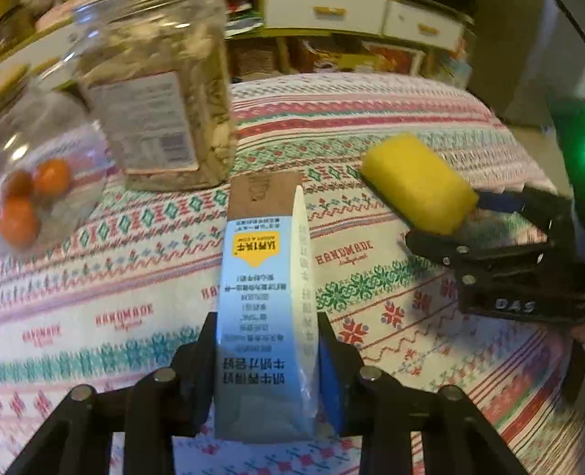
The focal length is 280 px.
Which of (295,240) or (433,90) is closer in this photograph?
(295,240)

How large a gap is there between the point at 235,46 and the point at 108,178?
2.944ft

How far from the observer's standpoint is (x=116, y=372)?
0.395ft

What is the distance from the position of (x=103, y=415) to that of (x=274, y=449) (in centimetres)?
9.0

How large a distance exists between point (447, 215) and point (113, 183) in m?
0.252

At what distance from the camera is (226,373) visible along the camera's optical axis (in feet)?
0.285

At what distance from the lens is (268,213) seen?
4.74 inches

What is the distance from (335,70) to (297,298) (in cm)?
102.1

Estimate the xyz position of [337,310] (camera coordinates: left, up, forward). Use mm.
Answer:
(-26, -41, 154)

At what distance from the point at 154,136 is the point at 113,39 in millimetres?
68

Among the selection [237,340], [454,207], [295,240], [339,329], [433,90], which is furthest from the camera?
[433,90]

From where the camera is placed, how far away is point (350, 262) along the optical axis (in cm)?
17.2

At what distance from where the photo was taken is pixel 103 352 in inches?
4.93

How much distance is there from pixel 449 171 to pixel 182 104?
19.5 cm

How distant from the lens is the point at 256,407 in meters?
0.082

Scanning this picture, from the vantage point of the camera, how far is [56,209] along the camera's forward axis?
173 mm

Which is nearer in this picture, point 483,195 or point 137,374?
point 137,374

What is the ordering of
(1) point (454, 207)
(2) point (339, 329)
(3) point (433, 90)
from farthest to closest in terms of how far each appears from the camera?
(3) point (433, 90) > (1) point (454, 207) > (2) point (339, 329)

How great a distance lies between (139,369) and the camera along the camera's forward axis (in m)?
0.124

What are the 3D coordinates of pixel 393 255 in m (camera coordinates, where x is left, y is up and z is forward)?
(-0.068, -0.011, 0.181)

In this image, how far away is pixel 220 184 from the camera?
0.651ft

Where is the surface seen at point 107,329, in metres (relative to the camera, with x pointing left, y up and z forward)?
(0.107, -0.053, 0.133)
